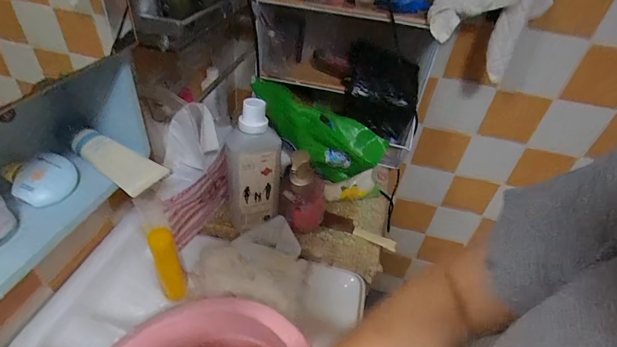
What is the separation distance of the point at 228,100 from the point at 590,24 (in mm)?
918

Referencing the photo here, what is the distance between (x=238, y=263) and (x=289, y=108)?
0.990ft

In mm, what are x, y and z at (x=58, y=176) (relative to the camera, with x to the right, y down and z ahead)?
(-303, 4, 411)

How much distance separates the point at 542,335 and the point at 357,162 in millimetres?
451

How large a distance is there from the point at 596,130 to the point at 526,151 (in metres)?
0.20

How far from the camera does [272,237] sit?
68.8 cm

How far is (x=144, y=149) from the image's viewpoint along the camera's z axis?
0.48 metres

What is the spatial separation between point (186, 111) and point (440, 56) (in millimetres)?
628

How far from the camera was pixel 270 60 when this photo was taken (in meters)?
0.97

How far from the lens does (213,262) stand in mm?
622

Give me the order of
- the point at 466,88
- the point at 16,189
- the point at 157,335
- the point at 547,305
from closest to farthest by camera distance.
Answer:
the point at 547,305, the point at 16,189, the point at 157,335, the point at 466,88

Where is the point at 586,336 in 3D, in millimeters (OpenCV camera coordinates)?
(165, 97, 202)

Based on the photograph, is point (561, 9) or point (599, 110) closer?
point (561, 9)

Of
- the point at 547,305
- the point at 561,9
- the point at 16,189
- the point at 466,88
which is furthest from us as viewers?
the point at 466,88

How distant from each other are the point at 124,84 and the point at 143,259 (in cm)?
38.8

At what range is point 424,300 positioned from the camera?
1.083ft

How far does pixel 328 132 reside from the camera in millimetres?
638

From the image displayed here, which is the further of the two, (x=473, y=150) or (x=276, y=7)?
(x=473, y=150)

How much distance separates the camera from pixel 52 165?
408mm

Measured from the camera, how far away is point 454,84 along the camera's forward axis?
98.9 cm

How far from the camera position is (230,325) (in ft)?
1.61

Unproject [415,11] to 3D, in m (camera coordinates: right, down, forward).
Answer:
(0.237, -0.361, 0.753)

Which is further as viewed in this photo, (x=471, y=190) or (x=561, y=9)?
(x=471, y=190)
